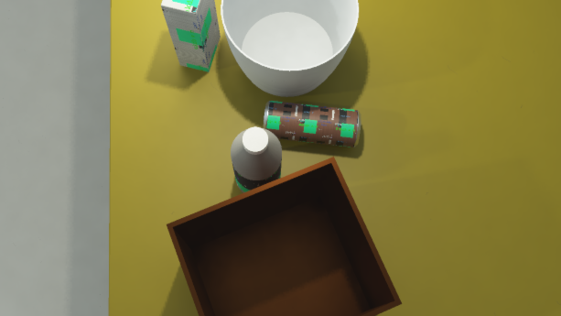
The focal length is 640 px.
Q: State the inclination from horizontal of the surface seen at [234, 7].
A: 83 degrees
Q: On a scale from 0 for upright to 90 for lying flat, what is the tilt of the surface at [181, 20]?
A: 0 degrees
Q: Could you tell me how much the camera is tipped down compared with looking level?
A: 74 degrees
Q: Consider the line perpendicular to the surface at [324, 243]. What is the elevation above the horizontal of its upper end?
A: 90 degrees
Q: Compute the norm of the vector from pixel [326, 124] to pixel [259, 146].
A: 16.6 centimetres
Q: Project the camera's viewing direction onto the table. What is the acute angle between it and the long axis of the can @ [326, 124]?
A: 87 degrees
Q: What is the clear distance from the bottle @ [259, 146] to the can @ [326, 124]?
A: 1.9 centimetres
